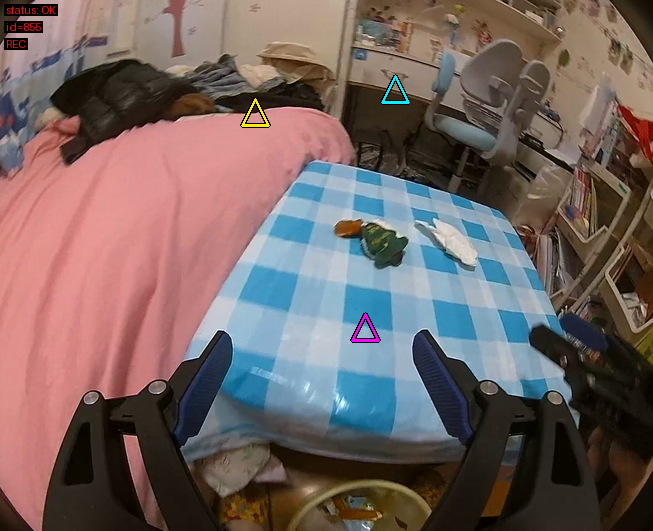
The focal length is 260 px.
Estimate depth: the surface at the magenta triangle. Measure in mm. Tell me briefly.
258 millimeters or so.
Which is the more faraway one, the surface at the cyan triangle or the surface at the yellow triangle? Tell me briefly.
The surface at the cyan triangle, I'd say.
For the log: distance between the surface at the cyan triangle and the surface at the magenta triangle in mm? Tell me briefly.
About 1193 millimeters.
